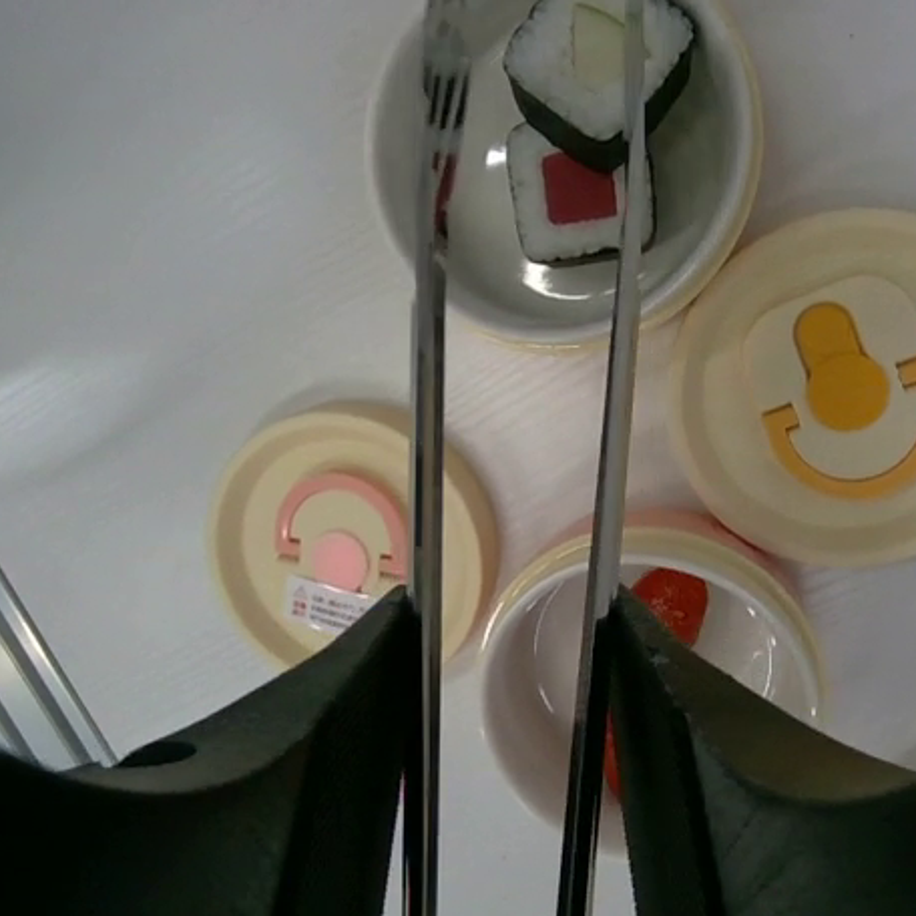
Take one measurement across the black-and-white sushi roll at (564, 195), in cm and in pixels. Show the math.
Real size: about 3.3 cm
Opposite edges: (513, 195), (623, 195)
Size in pixels = 623 - 513 = 110 px
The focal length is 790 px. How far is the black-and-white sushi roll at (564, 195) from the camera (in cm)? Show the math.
Distance = focal length * real size / size in pixels = 790 * 3.3 / 110 = 23.7 cm
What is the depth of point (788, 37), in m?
0.245
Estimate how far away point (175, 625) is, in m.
0.347
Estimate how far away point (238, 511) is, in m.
0.311
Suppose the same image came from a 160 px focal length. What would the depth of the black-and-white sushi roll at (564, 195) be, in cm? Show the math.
Distance = focal length * real size / size in pixels = 160 * 3.3 / 110 = 4.8 cm
